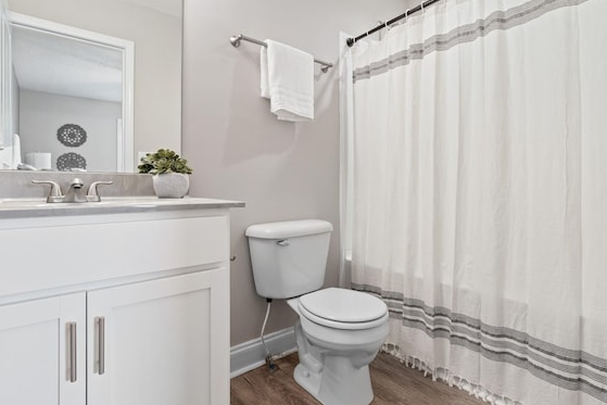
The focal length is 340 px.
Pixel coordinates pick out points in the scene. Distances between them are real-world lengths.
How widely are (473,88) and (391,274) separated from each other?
1.06 metres

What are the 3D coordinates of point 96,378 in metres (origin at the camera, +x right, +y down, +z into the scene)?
(-0.57, 0.48, 0.94)

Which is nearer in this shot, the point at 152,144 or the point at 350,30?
the point at 152,144

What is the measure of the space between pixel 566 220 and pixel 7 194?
2032mm

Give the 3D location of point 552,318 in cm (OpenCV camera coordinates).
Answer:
(98, 46, 132)

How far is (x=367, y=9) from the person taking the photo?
2280mm

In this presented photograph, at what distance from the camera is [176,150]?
1535 mm

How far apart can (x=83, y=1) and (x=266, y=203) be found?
1172 millimetres

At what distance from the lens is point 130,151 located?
4.76 ft

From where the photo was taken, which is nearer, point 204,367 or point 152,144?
point 204,367

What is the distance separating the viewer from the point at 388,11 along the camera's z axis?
2.42 m

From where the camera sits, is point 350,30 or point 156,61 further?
point 350,30

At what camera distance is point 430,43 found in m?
1.68

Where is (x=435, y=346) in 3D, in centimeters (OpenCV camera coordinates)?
(67, 73, 172)

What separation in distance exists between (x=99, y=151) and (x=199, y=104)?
1.55 feet

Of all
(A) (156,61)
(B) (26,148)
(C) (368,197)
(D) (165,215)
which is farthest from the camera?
(C) (368,197)

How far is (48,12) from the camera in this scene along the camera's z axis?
127cm

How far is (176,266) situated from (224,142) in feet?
2.57

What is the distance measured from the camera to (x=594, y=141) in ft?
3.94

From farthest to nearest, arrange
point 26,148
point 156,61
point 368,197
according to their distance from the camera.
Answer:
point 368,197, point 156,61, point 26,148

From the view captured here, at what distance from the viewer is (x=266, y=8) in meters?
1.80

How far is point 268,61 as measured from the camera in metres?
1.73

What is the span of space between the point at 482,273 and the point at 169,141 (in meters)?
1.53
